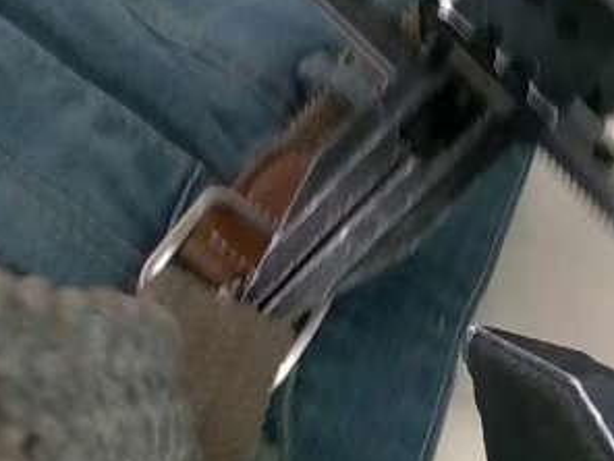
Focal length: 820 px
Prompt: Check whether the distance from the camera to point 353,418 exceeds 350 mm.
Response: No.

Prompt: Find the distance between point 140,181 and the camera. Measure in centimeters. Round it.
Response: It's 21 cm away.

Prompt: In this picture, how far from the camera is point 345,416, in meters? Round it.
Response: It's 0.20 m away.

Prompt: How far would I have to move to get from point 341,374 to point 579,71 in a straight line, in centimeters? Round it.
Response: ~9 cm

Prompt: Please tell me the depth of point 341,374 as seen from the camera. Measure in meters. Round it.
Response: About 0.21 m.

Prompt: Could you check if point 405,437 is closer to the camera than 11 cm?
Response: No.

